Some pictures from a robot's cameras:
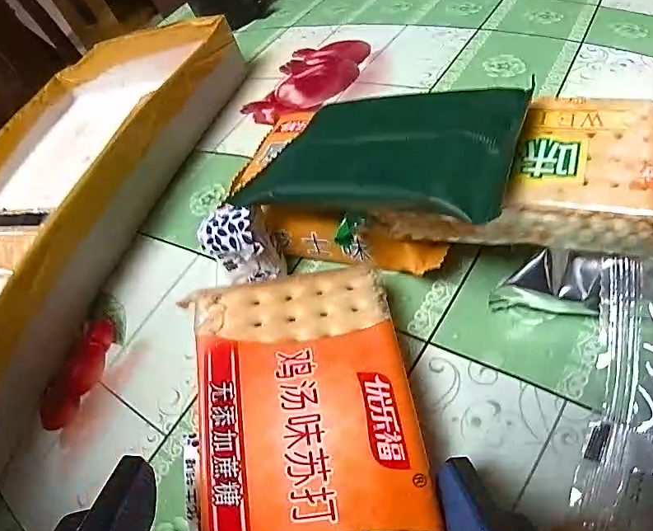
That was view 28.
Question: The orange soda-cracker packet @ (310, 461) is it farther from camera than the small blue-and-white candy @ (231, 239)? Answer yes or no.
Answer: no

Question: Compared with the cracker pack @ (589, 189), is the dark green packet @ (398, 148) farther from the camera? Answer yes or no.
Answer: yes

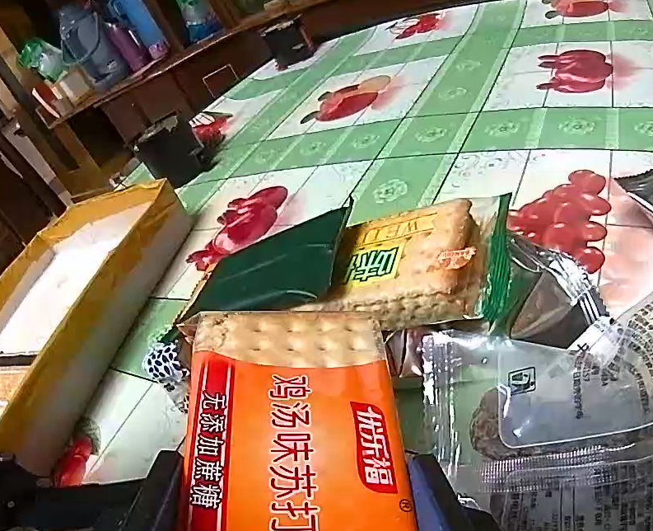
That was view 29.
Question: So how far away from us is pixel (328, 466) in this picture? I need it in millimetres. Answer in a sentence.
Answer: The depth is 111 millimeters.

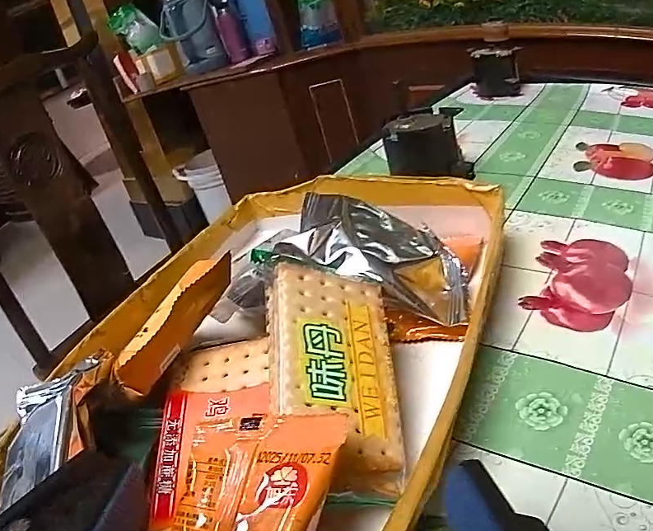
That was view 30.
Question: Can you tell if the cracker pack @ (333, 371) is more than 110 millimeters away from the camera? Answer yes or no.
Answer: yes

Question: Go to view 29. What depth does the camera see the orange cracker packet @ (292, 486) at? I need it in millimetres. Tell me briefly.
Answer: Roughly 105 millimeters from the viewpoint.

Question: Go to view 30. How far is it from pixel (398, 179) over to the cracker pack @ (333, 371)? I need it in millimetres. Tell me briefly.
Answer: Estimated: 164 millimeters.

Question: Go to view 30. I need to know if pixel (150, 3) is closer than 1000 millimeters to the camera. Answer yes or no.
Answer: no

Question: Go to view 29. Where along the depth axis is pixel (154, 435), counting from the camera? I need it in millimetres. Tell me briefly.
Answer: Around 225 millimeters.

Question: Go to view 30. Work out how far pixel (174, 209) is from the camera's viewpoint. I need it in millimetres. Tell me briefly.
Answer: 2271 millimeters, roughly.

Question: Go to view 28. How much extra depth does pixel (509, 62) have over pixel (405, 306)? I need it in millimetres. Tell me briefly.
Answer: By about 70 millimeters.

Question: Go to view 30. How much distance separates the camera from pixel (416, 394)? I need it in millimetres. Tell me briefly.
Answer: 222 millimeters.

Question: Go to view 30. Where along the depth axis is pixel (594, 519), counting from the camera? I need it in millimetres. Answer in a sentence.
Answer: It's 149 millimeters away.

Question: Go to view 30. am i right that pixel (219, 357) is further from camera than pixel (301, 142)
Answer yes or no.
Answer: no

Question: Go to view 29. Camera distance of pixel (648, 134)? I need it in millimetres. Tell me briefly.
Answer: 247 millimeters.

